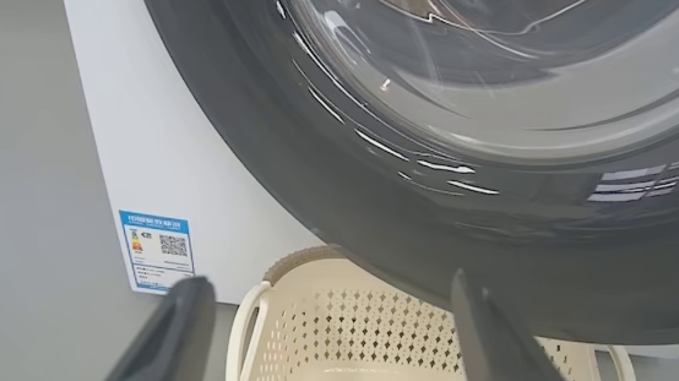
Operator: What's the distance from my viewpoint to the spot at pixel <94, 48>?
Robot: About 41.3 centimetres.
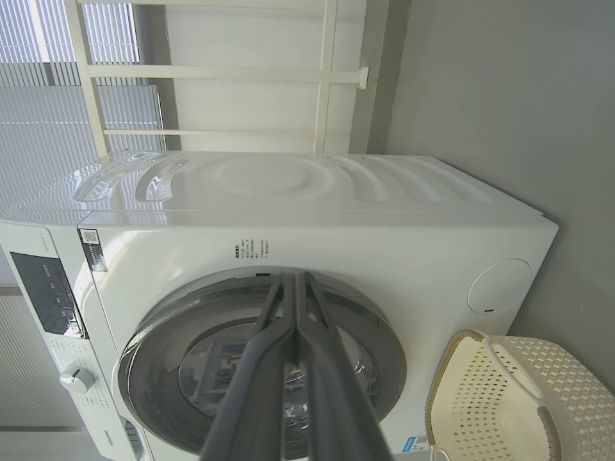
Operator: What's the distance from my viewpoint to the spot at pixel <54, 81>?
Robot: About 89.2 centimetres.
